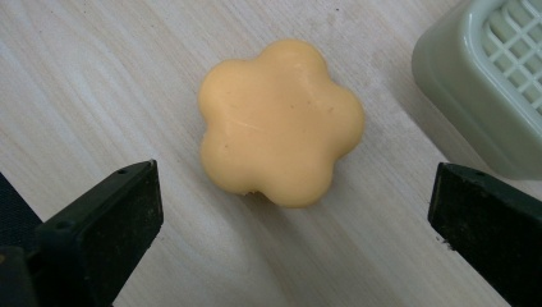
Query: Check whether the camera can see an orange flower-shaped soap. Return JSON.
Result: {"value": true}
